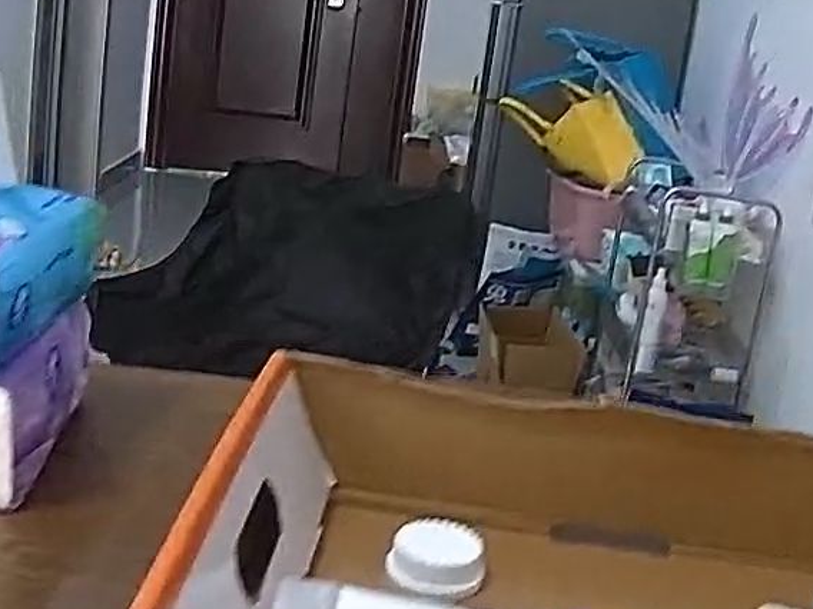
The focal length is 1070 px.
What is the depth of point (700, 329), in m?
2.044
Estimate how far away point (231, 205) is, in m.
1.753
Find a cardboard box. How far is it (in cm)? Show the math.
Location: (530, 346)
Endpoints: (479, 348), (586, 352)
Span in the image = √((586 − 479)² + (352 − 348)²) = 107 px
Actual span ≈ 23.7 cm
Depth = focal length × actual span / span in the image = 1070 × 23.7 / 107 = 237.0 cm
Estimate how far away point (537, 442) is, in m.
0.481
